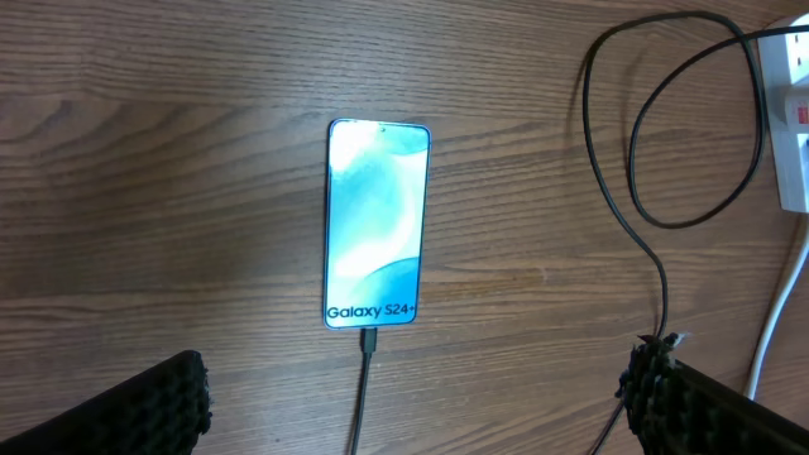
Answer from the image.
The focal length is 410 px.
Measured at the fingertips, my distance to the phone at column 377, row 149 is 0.223 meters.
